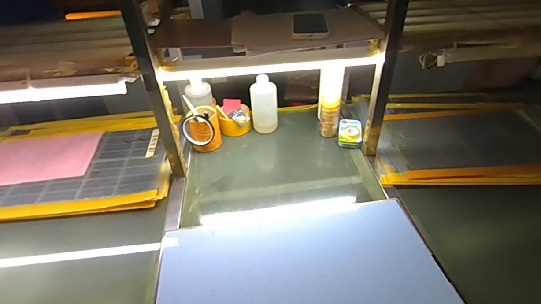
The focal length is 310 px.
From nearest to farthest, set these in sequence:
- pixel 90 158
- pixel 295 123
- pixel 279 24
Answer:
pixel 279 24 < pixel 90 158 < pixel 295 123

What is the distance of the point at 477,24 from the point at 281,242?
0.74 meters

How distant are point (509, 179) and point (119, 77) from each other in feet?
3.02

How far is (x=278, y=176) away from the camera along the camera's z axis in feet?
2.66

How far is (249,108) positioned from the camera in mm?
933

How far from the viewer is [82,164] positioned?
823 millimetres

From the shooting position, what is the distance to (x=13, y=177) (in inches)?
31.30

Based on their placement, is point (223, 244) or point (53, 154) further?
point (53, 154)

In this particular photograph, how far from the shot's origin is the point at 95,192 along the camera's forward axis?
74.7 centimetres

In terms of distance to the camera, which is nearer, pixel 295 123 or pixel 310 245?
pixel 310 245

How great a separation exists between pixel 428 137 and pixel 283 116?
0.43 metres

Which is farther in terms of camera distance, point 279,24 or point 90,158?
point 90,158

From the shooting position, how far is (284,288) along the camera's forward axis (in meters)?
0.56

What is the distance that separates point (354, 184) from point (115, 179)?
1.929 feet

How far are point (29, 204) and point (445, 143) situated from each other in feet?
3.44

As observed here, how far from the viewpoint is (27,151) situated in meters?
0.86

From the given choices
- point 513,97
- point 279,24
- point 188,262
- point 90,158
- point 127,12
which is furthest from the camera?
point 513,97

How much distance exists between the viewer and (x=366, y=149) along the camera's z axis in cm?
84.8

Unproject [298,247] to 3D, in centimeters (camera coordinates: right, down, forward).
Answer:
(5.5, 18.8, 61.1)

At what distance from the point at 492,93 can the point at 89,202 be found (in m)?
1.32

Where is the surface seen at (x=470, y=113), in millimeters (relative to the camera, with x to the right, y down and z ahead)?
(622, -121, 971)

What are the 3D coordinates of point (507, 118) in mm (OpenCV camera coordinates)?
(709, -101, 932)

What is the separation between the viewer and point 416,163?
0.81 m
